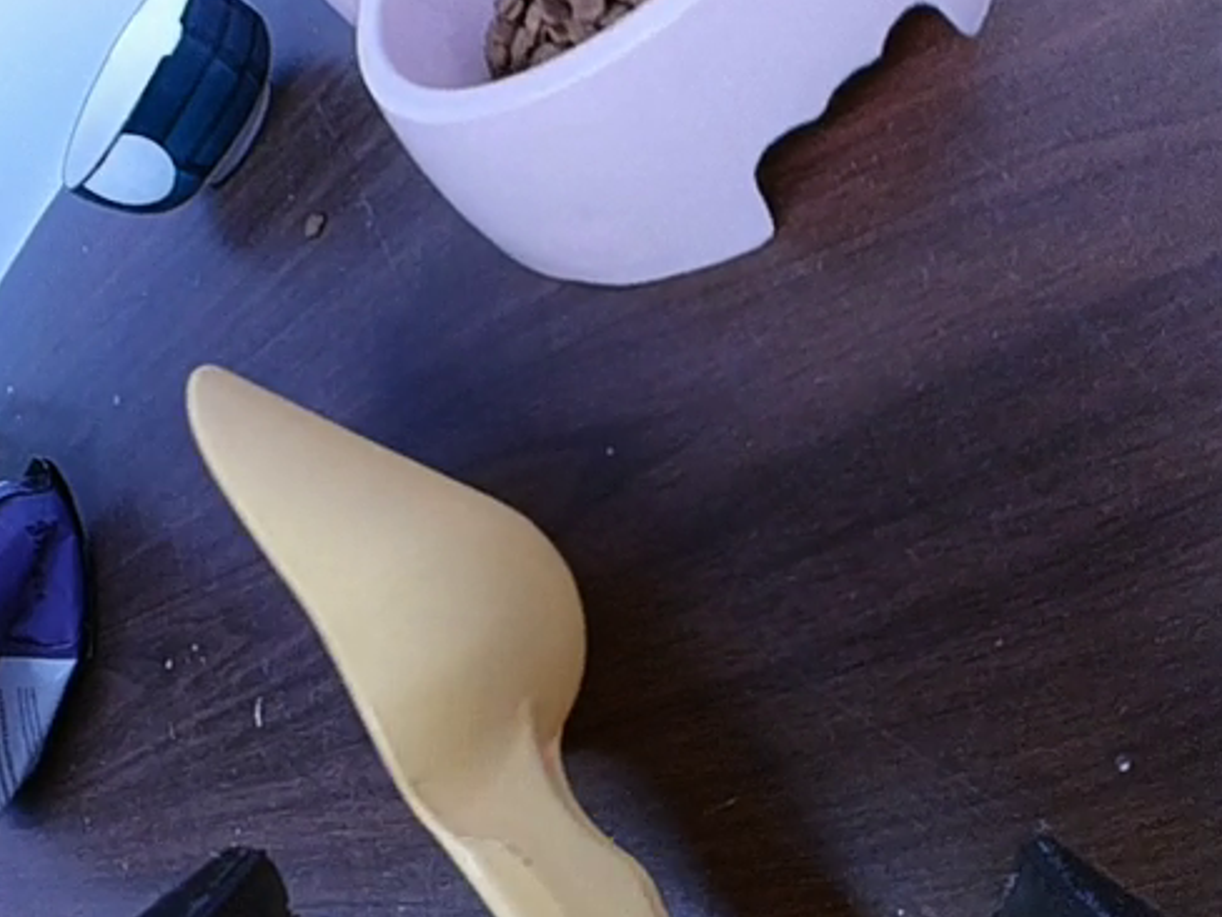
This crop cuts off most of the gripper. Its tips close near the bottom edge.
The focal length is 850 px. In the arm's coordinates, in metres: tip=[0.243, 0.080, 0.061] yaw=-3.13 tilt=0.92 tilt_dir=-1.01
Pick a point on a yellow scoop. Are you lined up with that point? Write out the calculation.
Yellow scoop: pixel (444, 605)
Spot straight below the gripper: (814, 847)
Gap right in the picture ~ -0.038 m
Gap up in the picture ~ 0.041 m
Picture right, in the arm's axes = (cos(yaw), sin(yaw)) = (cos(-3.13), sin(-3.13)) = (-1.000, -0.012)
Picture up, in the arm's axes = (-sin(yaw), cos(yaw)) = (0.012, -1.000)
Move = gap right * picture right + gap up * picture up = -0.038 * (-1.000, -0.012) + 0.041 * (0.012, -1.000) = (0.038, -0.041) m
New position = tip + move = (0.243, 0.080) + (0.038, -0.041) = (0.281, 0.039) m
Distance to move = sqrt(0.038**2 + (-0.041)**2) = 0.056 m
Lined up (within 0.02 m)? 0.056 >= 0.02, so no
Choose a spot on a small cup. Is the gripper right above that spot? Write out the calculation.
Small cup: pixel (171, 119)
Spot straight below the gripper: (814, 847)
Gap right in the picture ~ -0.208 m
Gap up in the picture ~ 0.232 m
Picture right, in the arm's axes = (cos(yaw), sin(yaw)) = (cos(-3.13), sin(-3.13)) = (-1.000, -0.012)
Picture up, in the arm's axes = (-sin(yaw), cos(yaw)) = (0.012, -1.000)
Move = gap right * picture right + gap up * picture up = -0.208 * (-1.000, -0.012) + 0.232 * (0.012, -1.000) = (0.211, -0.230) m
New position = tip + move = (0.243, 0.080) + (0.211, -0.230) = (0.454, -0.150) m
Distance to move = sqrt(0.211**2 + (-0.230)**2) = 0.312 m
Lined up (within 0.02 m)? 0.312 >= 0.02, so no
